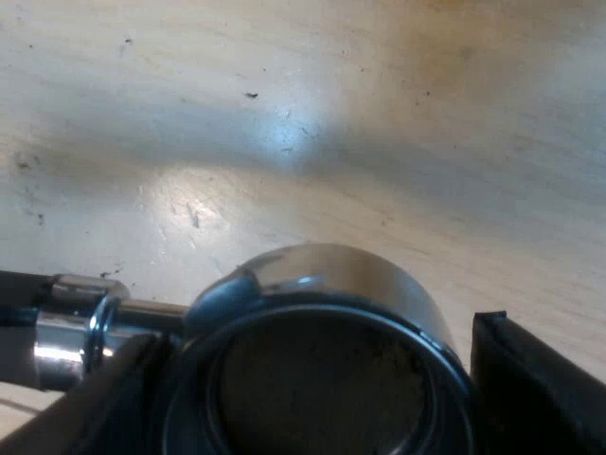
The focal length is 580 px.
For the point at [566, 411] versus the point at [59, 33], closer to the camera is the point at [566, 411].
The point at [111, 71] is at a depth of 0.23 m.
The camera's distance to the point at [534, 349] comes out to 0.09 m.
